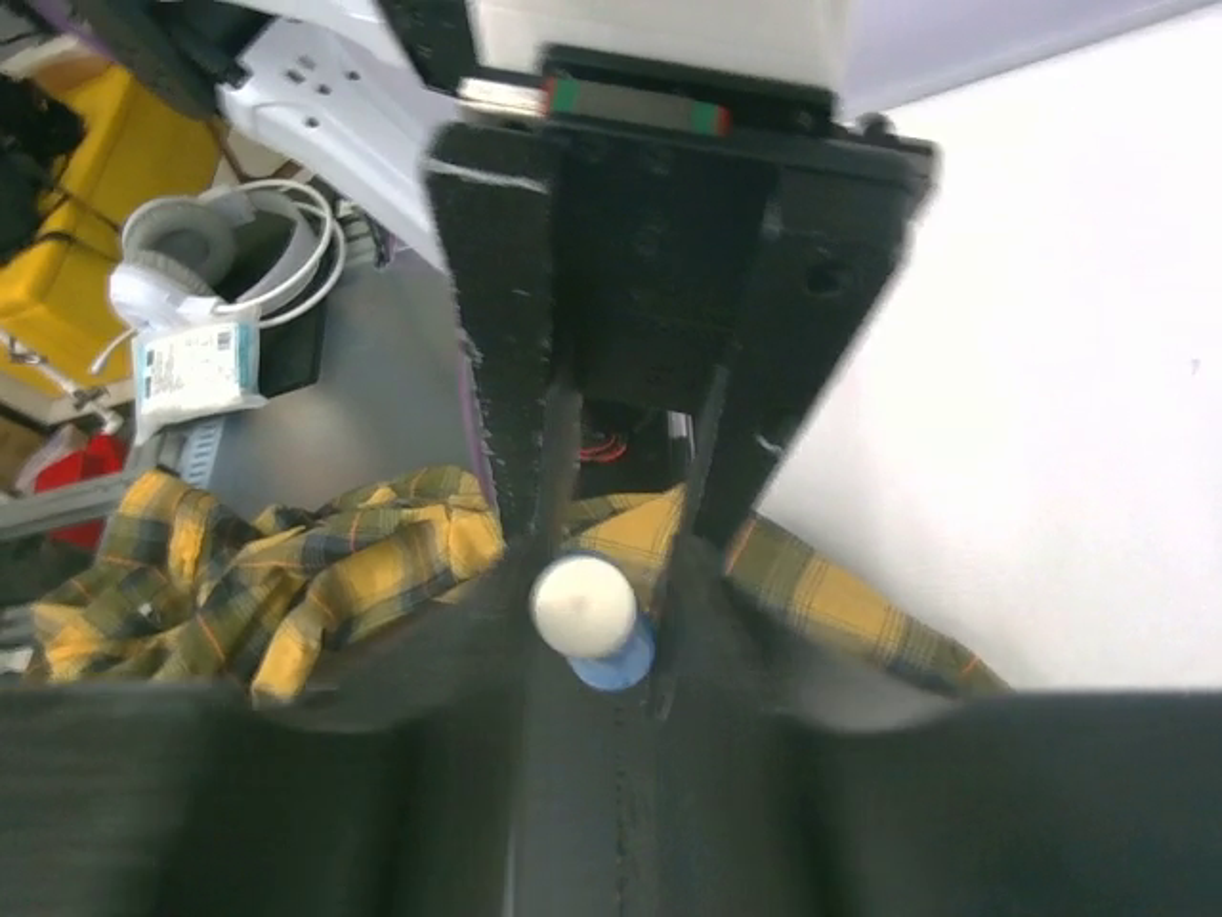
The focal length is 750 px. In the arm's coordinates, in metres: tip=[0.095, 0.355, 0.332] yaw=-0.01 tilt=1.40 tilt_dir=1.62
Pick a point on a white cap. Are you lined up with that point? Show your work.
White cap: pixel (583, 602)
Spot straight below the gripper: (810, 763)
Offset right in the image ≈ 0.010 m (as if seen from straight overhead; perspective puts the point's pixel left of the landing spot)
Offset up in the image ≈ -0.022 m (as if seen from straight overhead; perspective puts the point's pixel above the landing spot)
Image right, in the arm's axes = (cos(yaw), sin(yaw)) = (cos(-0.01), sin(-0.01)) = (1.000, -0.010)
Image up, in the arm's axes = (-sin(yaw), cos(yaw)) = (0.010, 1.000)
Move = offset right × image right + offset up × image up = 0.010 × (1.000, -0.010) + (-0.022) × (0.010, 1.000) = (0.010, -0.022) m
New position = tip + move = (0.095, 0.355) + (0.010, -0.022) = (0.105, 0.333) m
Length of the move = √(0.010² + (-0.022)²) = 0.024 m
Lined up (within 0.02 m)? 0.024 ≥ 0.02, so no
